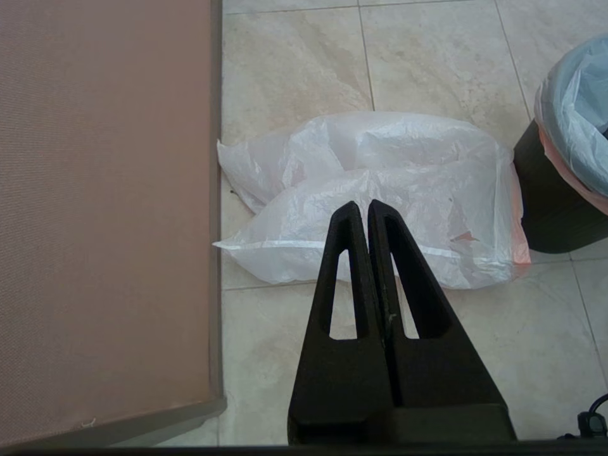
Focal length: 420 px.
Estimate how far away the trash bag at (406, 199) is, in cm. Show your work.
Real size: about 45.6 cm
Endpoints: (238, 194), (520, 203)
Size in pixels = sqrt((520 - 238)^2 + (203 - 194)^2) = 282 px
Distance from the camera = focal length * real size / size in pixels = 420 * 45.6 / 282 = 67.9 cm
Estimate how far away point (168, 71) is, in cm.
60.2
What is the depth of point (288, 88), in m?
0.865
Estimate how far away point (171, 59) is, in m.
0.623
